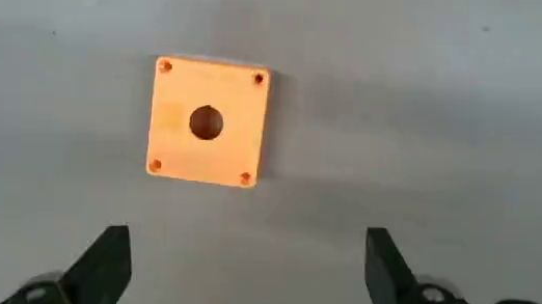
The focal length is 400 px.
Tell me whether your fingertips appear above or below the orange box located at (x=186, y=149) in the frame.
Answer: below
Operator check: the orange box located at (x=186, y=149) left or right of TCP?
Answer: left
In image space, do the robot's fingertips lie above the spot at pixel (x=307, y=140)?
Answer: no
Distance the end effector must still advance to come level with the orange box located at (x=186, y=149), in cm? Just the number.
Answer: 10.0
